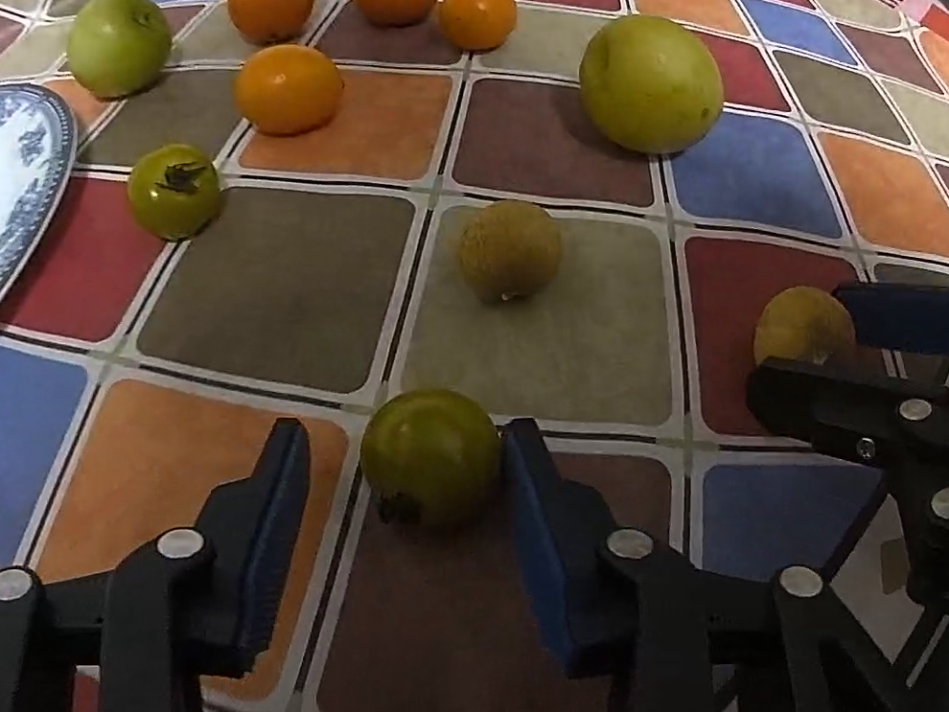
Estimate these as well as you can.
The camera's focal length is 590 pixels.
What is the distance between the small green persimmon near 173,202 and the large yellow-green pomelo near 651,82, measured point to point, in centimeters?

15 cm.

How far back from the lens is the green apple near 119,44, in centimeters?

21 cm.

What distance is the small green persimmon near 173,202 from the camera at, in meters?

0.16 m.

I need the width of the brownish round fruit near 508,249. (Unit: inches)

1 in.

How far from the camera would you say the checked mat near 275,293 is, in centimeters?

16 cm.

